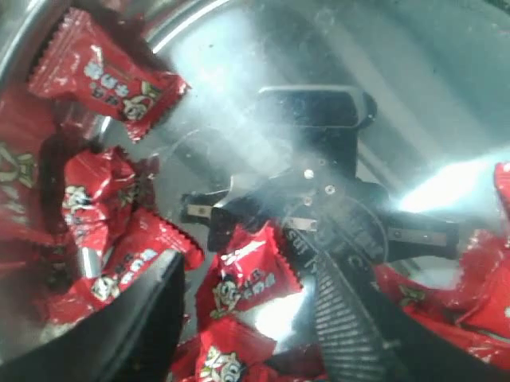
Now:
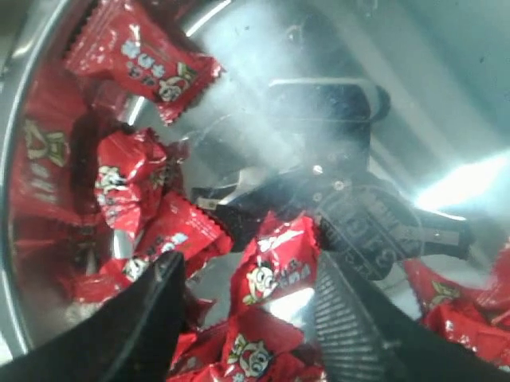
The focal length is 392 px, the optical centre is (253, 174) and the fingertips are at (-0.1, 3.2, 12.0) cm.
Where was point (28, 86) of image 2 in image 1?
out of view
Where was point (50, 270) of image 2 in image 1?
[24, 291]
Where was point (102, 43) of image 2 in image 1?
[64, 66]
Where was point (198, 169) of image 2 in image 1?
[170, 183]
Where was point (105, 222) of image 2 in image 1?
[74, 241]
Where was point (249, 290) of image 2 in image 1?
[214, 304]
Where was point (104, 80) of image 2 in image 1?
[70, 101]
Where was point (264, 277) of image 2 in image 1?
[228, 290]
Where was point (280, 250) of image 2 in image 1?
[243, 261]
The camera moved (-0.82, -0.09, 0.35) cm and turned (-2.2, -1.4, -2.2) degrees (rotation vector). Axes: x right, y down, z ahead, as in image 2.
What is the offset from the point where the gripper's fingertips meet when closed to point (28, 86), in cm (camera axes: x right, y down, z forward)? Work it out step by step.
Same point in image 1: out of view, so can't triangulate
Depth by eye ≈ 11.4 cm
Right of the camera = (x − centre x) × depth ÷ focal length = (28 − 253) × 11.4 ÷ 392 = -6.5 cm
Down from the camera = (y − centre y) × depth ÷ focal length = (86 − 174) × 11.4 ÷ 392 = -2.6 cm
From the fingertips = (right, down, depth) − fingertips = (-6.5, -2.6, 11.4) − (-0.1, 3.2, 12.0) = (-6.4, -5.8, -0.6) cm
Would the fingertips close on that exact spot? no
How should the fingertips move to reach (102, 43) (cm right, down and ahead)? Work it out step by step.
Same point in image 1: (64, 66)
Lens distortion: small
Corrected for the turn = (64, 66) rotated by (2.2, 1.4, 2.2) degrees = (78, 44)
Shift in x = 78 − 102 = -24 px
Pixels from centre = 78 − 253 = -175 px
Depth = (focal length × move right − pixels from centre × move ahead) ÷ shift = (392 × (-0.82) − (-175) × 0.35) ÷ (-24) = (-321.44 − (-61.25)) ÷ (-24) = -260.19 ÷ (-24) = 10.8 cm
Right of the camera = (x − centre x) × depth ÷ focal length = (102 − 253) × 10.8 ÷ 392 = -4.2 cm
Down from the camera = (y − centre y) × depth ÷ focal length = (43 − 174) × 10.8 ÷ 392 = -3.6 cm
From the fingertips = (right, down, depth) − fingertips = (-4.2, -3.6, 10.8) − (-0.1, 3.2, 12.0) = (-4.1, -6.8, -1.2) cm
Would the fingertips close on that exact spot? no
